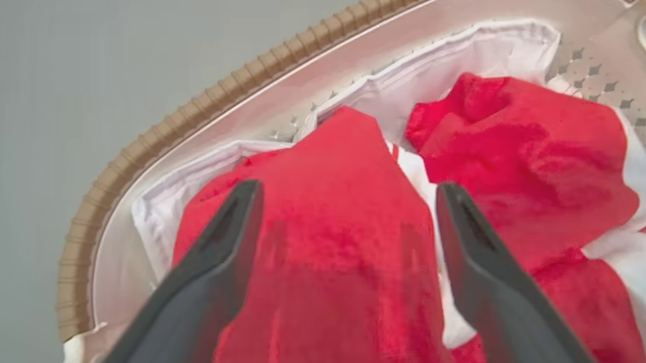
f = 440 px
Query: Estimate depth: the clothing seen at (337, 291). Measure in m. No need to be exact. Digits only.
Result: 0.15
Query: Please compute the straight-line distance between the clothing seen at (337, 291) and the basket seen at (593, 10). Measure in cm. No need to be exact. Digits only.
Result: 19
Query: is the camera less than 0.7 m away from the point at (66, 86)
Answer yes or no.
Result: Yes
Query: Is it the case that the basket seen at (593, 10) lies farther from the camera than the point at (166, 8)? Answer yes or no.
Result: No
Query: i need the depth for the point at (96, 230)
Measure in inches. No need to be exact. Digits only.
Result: 7
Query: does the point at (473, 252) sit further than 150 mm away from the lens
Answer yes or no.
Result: No
